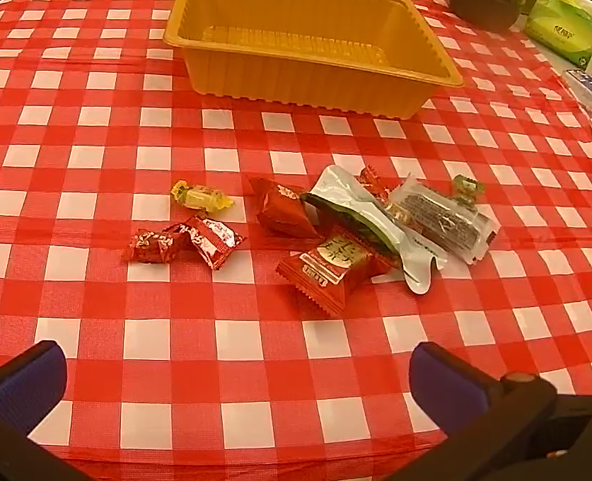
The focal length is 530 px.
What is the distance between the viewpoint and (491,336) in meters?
0.356

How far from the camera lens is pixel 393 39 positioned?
59.3 cm

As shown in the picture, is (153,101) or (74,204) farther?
(153,101)

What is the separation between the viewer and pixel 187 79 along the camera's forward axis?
1.614ft

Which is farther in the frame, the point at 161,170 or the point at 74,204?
the point at 161,170

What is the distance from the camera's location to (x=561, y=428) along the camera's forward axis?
0.285 feet

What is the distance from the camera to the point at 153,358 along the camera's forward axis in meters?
0.296

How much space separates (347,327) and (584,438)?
0.884 feet

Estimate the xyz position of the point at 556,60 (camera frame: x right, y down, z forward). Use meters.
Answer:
(0.438, -0.288, 0.761)

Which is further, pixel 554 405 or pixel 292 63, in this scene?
pixel 292 63

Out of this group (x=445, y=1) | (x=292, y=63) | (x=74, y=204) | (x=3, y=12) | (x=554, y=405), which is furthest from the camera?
(x=445, y=1)

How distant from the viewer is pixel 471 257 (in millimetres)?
387

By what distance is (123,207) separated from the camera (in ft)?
1.214

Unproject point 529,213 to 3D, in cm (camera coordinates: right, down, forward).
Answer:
(21.9, -2.3, 45.9)

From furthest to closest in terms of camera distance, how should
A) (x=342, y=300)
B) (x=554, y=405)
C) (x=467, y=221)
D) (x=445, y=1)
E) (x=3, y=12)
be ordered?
1. (x=445, y=1)
2. (x=3, y=12)
3. (x=467, y=221)
4. (x=342, y=300)
5. (x=554, y=405)

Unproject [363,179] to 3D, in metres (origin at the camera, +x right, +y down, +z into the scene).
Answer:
(0.054, -0.049, 0.421)

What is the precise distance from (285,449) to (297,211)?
16.3 centimetres

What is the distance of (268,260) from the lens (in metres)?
0.363

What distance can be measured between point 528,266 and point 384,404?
0.191 m

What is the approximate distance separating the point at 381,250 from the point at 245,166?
0.134 metres

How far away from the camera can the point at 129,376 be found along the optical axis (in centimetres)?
28.5

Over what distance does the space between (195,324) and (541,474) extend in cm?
27.3

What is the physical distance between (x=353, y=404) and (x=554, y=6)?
30.68 inches
